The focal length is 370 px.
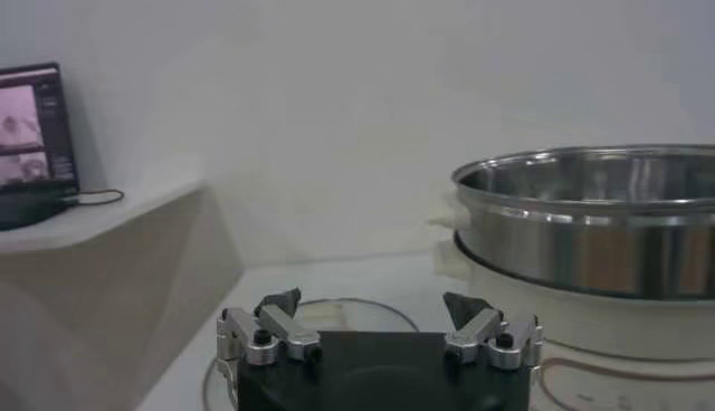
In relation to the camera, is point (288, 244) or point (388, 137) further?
point (288, 244)

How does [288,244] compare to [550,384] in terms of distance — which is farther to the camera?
[288,244]

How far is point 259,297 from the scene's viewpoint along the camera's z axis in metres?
0.672

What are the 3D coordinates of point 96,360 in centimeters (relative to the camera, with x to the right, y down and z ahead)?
(-65.4, 38.0, 90.4)

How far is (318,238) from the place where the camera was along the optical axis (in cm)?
78.3

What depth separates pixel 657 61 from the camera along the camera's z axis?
635 mm

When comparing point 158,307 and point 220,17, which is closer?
point 220,17

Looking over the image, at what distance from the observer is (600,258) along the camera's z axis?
28.1cm

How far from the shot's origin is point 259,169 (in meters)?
0.756

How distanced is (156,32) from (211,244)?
43.6 cm

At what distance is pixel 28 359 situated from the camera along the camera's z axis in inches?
36.34

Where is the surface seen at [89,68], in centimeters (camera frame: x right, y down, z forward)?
(-54.3, -27.9, 73.3)

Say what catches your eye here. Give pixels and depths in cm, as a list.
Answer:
- lit laptop (28, 139): 73.7 cm

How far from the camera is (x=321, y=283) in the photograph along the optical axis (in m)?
0.688

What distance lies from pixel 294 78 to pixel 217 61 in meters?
0.155

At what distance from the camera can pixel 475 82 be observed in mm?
679

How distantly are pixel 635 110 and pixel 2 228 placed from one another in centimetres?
101.8

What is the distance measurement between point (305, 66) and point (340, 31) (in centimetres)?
9.0
